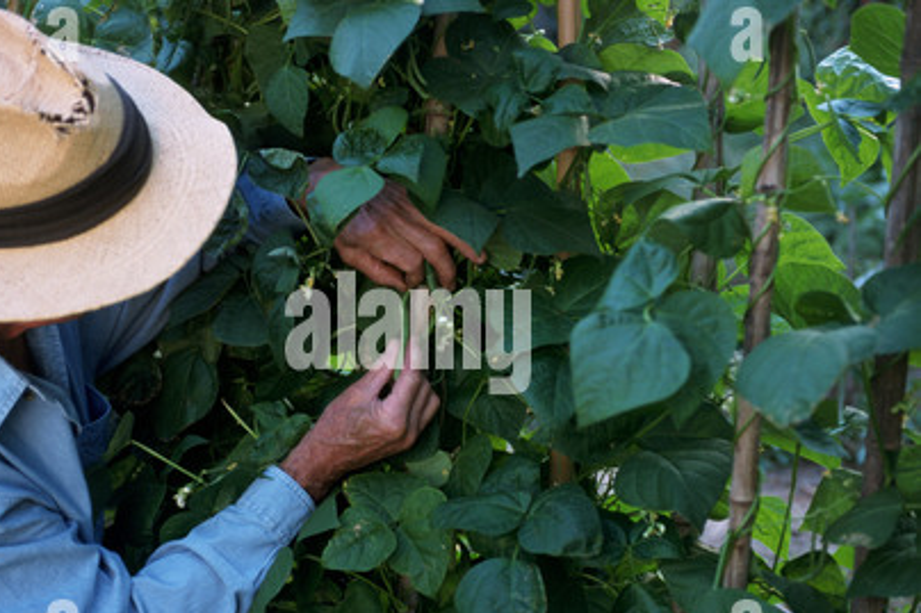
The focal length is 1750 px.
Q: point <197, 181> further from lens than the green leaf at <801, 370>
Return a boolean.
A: True
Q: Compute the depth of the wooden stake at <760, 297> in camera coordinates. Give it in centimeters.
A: 159.9cm
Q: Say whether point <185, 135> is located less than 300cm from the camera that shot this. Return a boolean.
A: True
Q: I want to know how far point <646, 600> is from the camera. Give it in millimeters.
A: 1707mm
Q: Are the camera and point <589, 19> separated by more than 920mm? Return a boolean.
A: True
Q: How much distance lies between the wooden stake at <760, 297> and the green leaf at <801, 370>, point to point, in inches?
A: 6.2in
